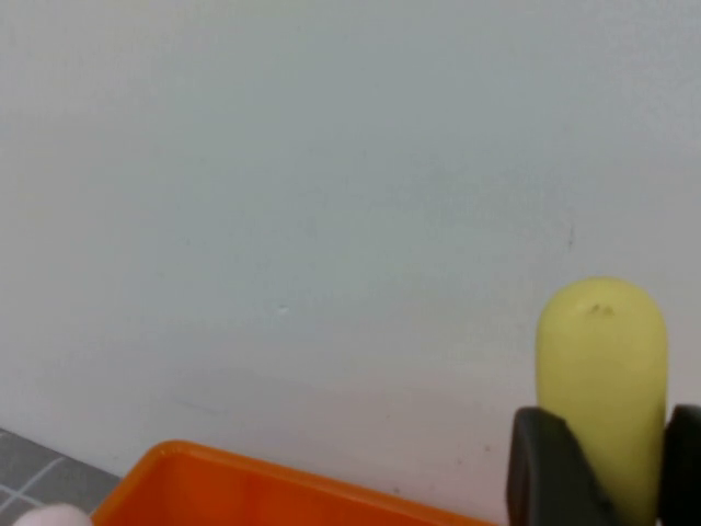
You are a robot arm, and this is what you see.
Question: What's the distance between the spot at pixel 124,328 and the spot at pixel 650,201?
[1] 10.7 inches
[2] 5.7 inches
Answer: 1

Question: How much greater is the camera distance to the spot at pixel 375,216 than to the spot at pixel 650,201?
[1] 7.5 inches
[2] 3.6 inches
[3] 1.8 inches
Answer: 3

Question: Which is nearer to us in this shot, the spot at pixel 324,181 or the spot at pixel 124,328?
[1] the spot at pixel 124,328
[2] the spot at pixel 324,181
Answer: 2

